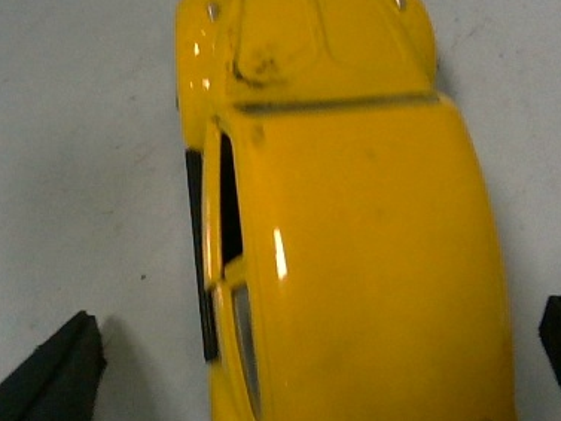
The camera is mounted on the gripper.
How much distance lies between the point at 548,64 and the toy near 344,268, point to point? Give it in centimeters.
~8.7 cm
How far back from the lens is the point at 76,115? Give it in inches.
~4.3 in
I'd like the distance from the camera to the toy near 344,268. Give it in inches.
~2.9 in
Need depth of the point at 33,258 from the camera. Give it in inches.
~4.0 in
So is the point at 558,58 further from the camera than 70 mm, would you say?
Yes
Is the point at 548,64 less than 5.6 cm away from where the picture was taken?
No
